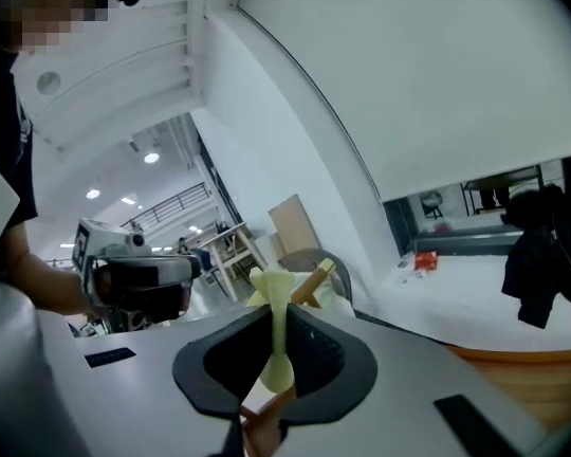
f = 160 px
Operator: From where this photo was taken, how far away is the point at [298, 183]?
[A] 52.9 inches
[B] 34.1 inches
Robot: [B]
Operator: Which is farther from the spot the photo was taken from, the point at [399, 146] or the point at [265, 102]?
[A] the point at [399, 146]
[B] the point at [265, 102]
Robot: [B]
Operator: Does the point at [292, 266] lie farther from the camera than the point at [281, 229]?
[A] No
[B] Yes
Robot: [A]
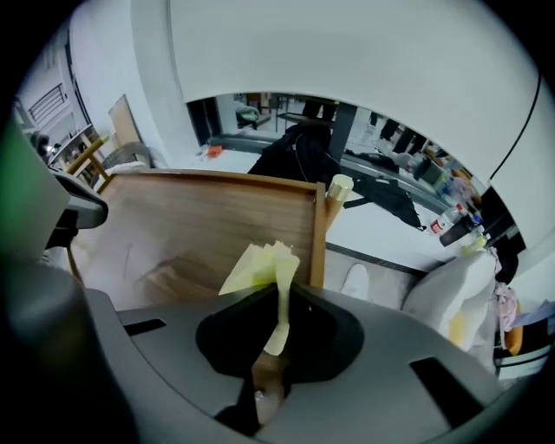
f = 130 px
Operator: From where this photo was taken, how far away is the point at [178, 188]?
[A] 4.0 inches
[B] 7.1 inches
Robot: [B]
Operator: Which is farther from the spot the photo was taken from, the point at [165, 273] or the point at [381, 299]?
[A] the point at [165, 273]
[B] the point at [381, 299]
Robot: [B]
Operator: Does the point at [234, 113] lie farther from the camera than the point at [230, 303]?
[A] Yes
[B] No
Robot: [A]
